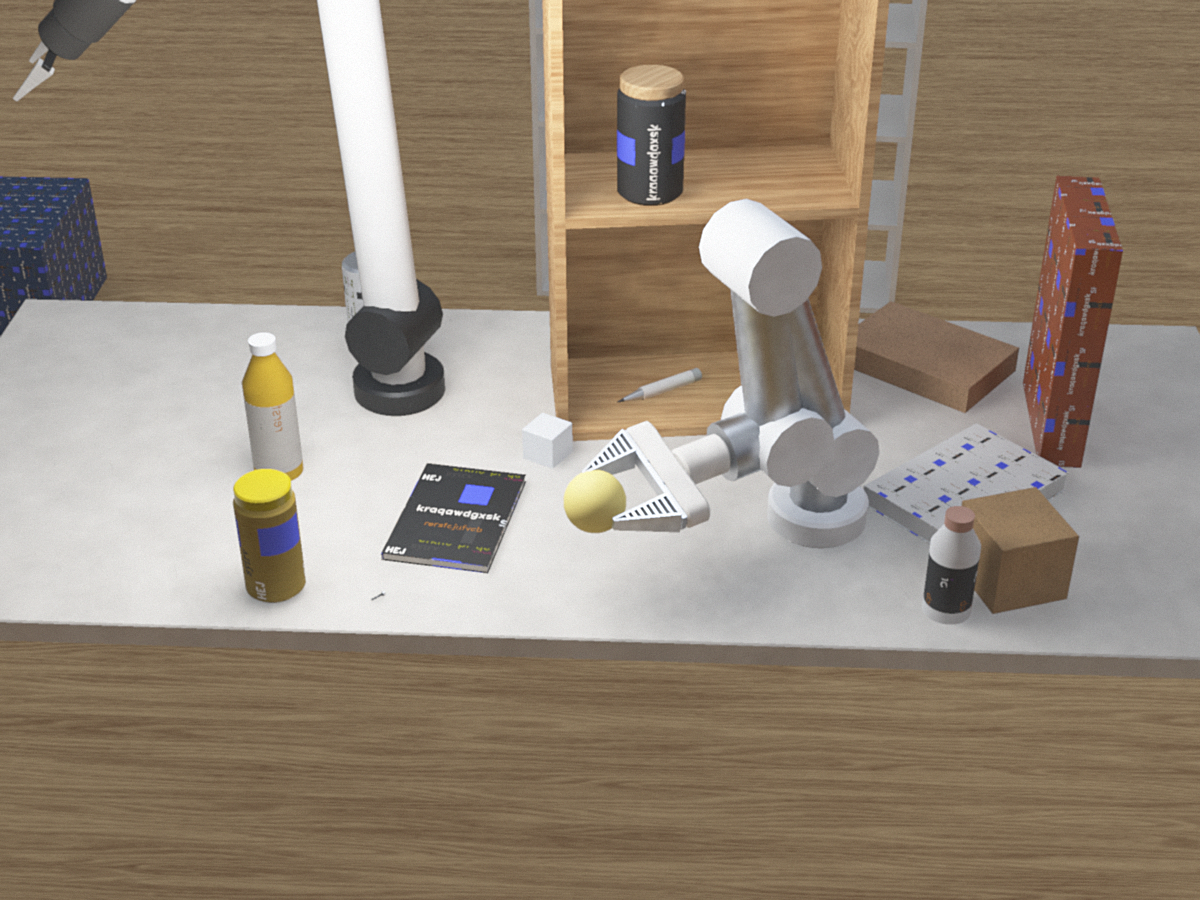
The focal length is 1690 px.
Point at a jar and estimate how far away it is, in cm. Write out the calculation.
Position in the image: (651, 135)
Edges: (651, 65), (651, 205)
Span in pixels = 205 - 65 = 140 px
Physical span ≈ 15.6 cm
Distance from the camera = focal length · physical span / span in pixels = 1690 · 15.6 / 140 = 188.3 cm
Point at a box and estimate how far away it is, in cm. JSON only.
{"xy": [932, 356], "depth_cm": 218.8}
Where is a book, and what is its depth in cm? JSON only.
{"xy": [455, 518], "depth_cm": 194.5}
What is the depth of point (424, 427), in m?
2.12
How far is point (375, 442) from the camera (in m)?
2.09
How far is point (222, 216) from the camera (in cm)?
438.7
